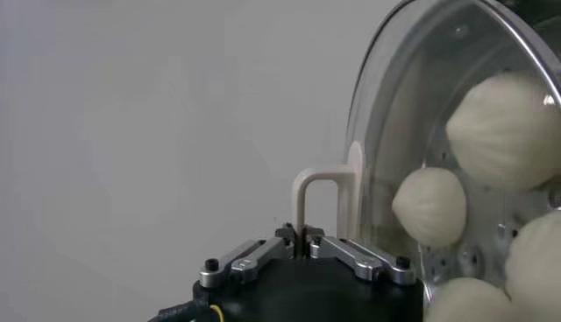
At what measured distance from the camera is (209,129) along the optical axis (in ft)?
1.634

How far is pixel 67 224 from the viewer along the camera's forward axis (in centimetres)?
51.3

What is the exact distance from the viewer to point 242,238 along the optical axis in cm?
51.5

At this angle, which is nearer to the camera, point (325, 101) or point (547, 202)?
point (547, 202)

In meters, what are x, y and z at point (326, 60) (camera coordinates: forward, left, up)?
(0.492, -0.074, 0.176)

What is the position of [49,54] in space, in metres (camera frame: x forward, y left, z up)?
(0.490, 0.402, 0.188)

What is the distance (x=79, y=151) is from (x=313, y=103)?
419 millimetres

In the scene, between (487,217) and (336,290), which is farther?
(487,217)

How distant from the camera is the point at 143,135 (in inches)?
19.68

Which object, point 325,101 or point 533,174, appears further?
point 325,101

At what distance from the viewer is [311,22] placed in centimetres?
48.6

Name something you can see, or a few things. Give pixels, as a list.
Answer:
- cover (412, 105)

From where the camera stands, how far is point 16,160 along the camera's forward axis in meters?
0.505

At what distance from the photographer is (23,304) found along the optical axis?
525mm

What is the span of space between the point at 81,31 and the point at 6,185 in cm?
30.6

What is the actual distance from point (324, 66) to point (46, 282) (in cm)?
63.4

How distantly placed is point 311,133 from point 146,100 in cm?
29.1

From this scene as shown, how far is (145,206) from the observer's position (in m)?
0.510
